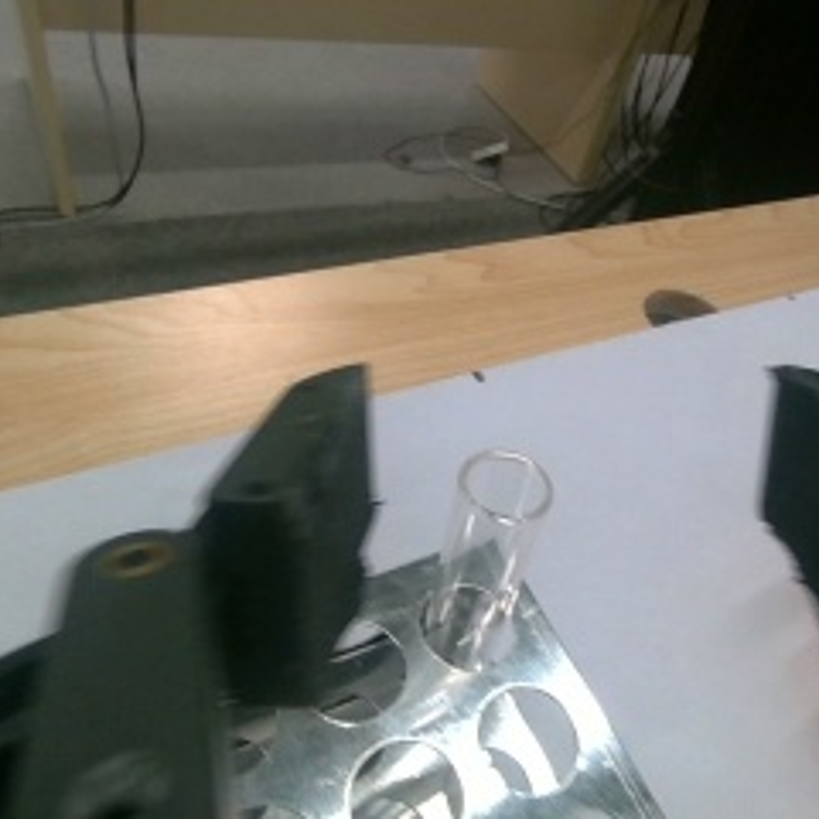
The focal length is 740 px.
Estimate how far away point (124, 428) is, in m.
0.268
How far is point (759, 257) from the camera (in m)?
0.460
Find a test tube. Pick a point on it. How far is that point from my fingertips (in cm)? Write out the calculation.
Where the fingertips would meet: at (559, 422), depth ≈ 11.2 cm
Test tube: at (503, 486), depth ≈ 12.2 cm
Ahead = object depth − fingertip depth = 12.2 − 11.2 = 1.0 cm
Right of the fingertips ≈ -0.8 cm
Down from the fingertips ≈ 1.1 cm
Straight-line distance = √(ahead² + right² + down²) = √(1.0² + (-0.8)² + 1.1²) = 1.7 cm
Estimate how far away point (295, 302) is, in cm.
33.7
